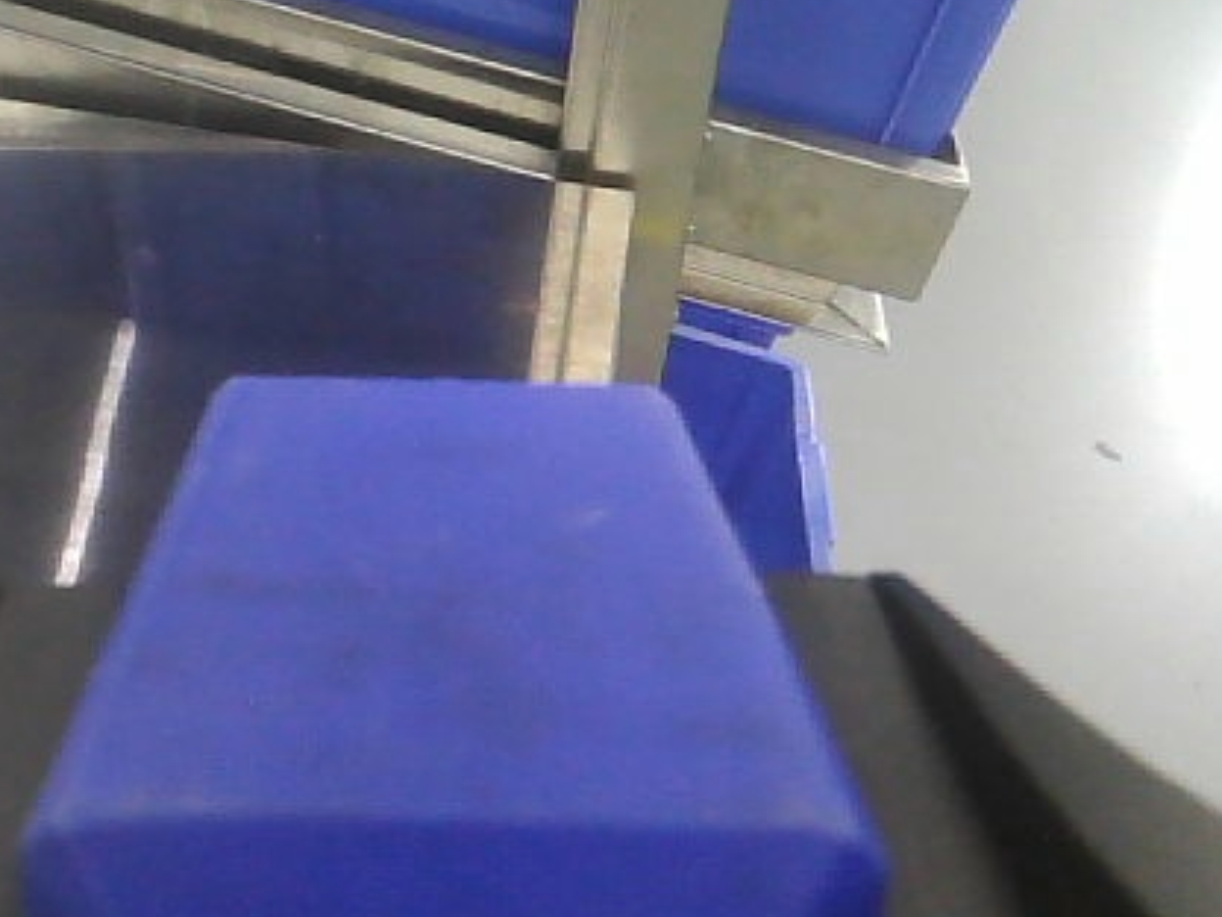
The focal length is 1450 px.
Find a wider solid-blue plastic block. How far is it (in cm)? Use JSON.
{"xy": [447, 742], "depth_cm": 7.5}
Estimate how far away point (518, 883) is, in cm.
6.9
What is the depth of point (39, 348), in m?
0.518
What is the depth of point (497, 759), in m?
0.074
